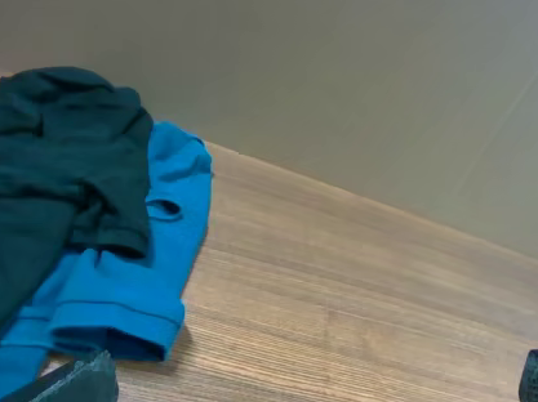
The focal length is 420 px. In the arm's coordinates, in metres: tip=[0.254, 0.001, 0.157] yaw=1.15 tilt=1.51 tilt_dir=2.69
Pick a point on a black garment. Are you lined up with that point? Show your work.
Black garment: at (30, 174)
Where the gripper would land if it went straight down: below the picture
Offset right in the picture ~ -0.191 m
Offset up in the picture ~ 0.233 m
Picture right, in the arm's axes = (cos(yaw), sin(yaw)) = (cos(1.15), sin(1.15)) = (0.408, 0.913)
Picture up, in the arm's axes = (-sin(yaw), cos(yaw)) = (-0.913, 0.408)
Move = offset right * picture right + offset up * picture up = -0.191 * (0.408, 0.913) + 0.233 * (-0.913, 0.408) = (-0.291, -0.079) m
New position = tip + move = (0.254, 0.001) + (-0.291, -0.079) = (-0.037, -0.078) m
Length of the move = sqrt((-0.291)**2 + (-0.079)**2) = 0.302 m
Lined up (within 0.02 m)? 0.302 >= 0.02, so no
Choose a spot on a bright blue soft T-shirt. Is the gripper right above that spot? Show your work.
Bright blue soft T-shirt: at (105, 306)
Where the gripper would land if it went straight down: below the picture
Offset right in the picture ~ -0.090 m
Offset up in the picture ~ 0.138 m
Picture right, in the arm's axes = (cos(yaw), sin(yaw)) = (cos(1.15), sin(1.15)) = (0.408, 0.913)
Picture up, in the arm's axes = (-sin(yaw), cos(yaw)) = (-0.913, 0.408)
Move = offset right * picture right + offset up * picture up = -0.090 * (0.408, 0.913) + 0.138 * (-0.913, 0.408) = (-0.163, -0.026) m
New position = tip + move = (0.254, 0.001) + (-0.163, -0.026) = (0.091, -0.025) m
Length of the move = sqrt((-0.163)**2 + (-0.026)**2) = 0.165 m
Lined up (within 0.02 m)? 0.165 >= 0.02, so no
